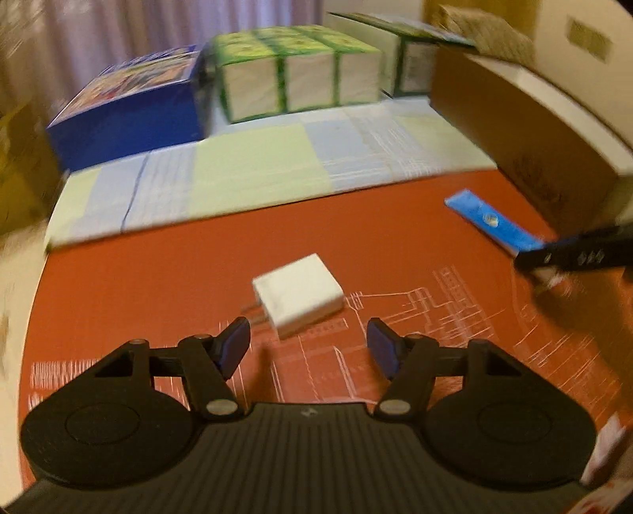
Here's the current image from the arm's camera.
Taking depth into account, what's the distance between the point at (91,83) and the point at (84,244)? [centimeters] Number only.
33.2

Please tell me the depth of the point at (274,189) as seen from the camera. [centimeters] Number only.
29.4

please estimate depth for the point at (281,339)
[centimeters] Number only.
19.8

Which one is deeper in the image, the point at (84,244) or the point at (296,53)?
point at (296,53)

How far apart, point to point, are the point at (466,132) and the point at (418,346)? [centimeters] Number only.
40.8

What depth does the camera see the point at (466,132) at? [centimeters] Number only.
37.7

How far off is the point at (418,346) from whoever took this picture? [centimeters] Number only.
9.2

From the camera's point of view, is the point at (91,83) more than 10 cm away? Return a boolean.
True

